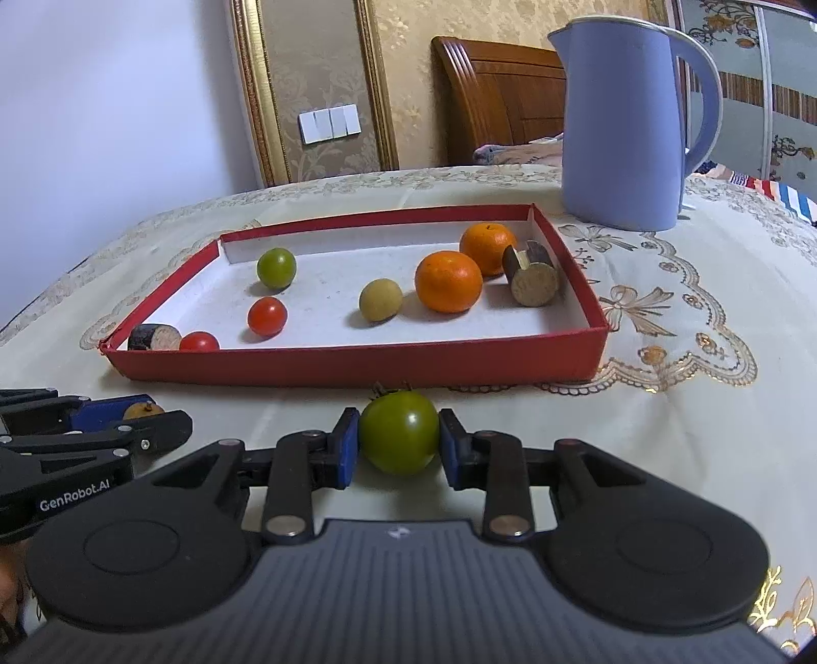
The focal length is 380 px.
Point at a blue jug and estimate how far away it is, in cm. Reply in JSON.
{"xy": [628, 123], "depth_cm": 28.9}
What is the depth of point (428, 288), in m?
0.24
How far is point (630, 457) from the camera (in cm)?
13.7
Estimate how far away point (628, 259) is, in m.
0.28
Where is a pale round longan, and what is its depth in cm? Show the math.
Position in the image: (381, 301)
Endpoints: (380, 278), (380, 323)
Apparent size = 323 - 278 = 45 px
Real size ≈ 2.8 cm
Depth = focal length · real size / apparent size = 380 · 2.8 / 45 = 23.6 cm
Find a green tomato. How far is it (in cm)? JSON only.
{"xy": [400, 438], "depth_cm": 12.5}
